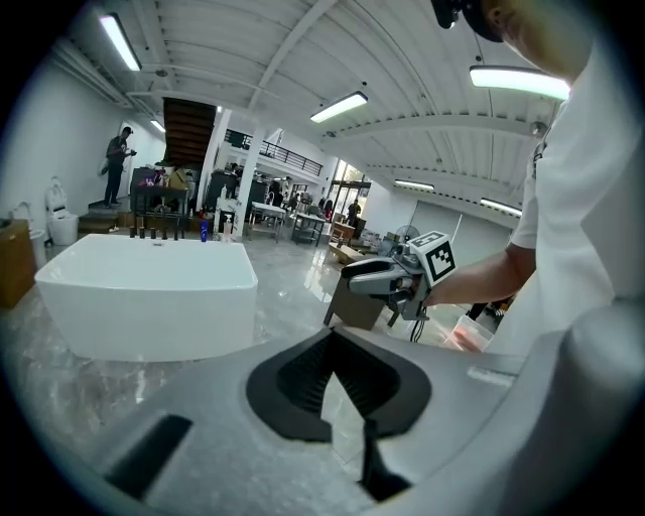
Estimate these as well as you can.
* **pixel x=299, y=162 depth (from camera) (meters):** 5.318
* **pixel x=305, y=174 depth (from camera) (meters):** 5.255
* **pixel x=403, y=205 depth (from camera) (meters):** 5.118
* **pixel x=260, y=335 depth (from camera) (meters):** 1.160
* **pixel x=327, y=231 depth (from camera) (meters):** 5.349
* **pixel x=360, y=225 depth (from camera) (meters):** 5.548
